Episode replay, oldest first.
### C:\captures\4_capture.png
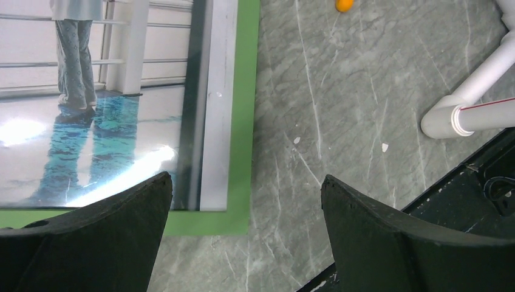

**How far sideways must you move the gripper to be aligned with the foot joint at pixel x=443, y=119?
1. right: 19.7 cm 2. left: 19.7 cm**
1

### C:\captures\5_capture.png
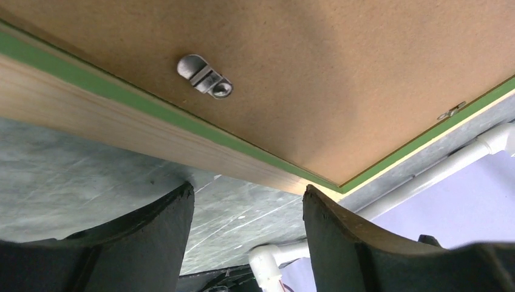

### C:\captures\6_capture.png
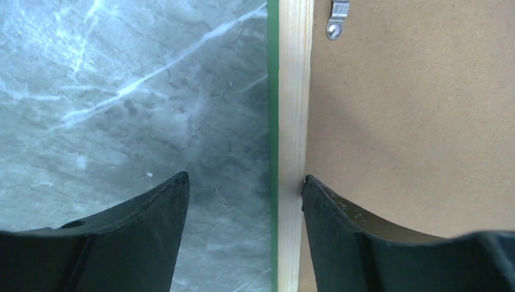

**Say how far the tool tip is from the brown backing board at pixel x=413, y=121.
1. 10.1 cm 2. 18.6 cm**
1

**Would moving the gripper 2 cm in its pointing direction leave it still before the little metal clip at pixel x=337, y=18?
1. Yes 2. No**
1

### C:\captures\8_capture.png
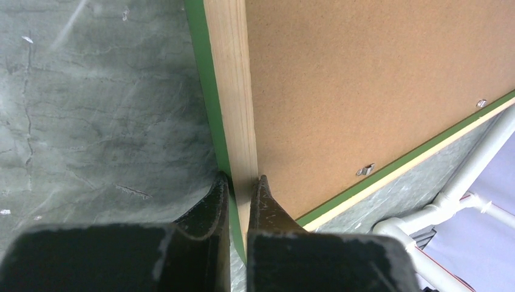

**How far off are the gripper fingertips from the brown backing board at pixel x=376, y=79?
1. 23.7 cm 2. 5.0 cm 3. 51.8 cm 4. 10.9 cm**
4

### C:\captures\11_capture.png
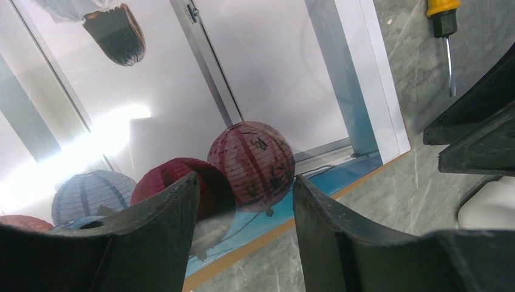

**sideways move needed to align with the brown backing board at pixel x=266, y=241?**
right: 1.3 cm

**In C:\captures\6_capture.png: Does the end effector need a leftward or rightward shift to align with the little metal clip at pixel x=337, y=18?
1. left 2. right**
2

